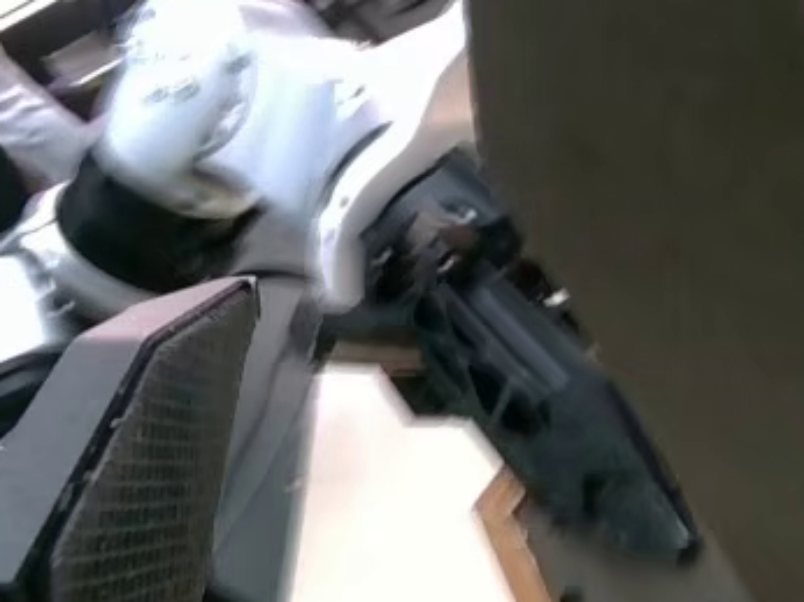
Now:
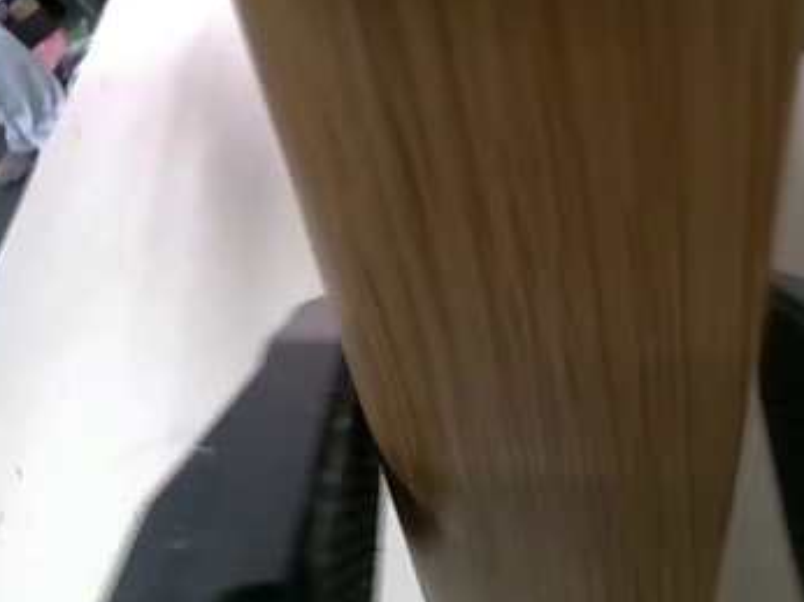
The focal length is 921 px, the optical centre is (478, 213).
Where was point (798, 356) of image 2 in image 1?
on the gripper
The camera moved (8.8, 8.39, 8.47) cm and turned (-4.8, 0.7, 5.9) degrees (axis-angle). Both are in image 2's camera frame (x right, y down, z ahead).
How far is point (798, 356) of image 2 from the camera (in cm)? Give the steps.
In image 1: it moves with the camera, so can't triangulate
Estimated depth: about 8.0 cm
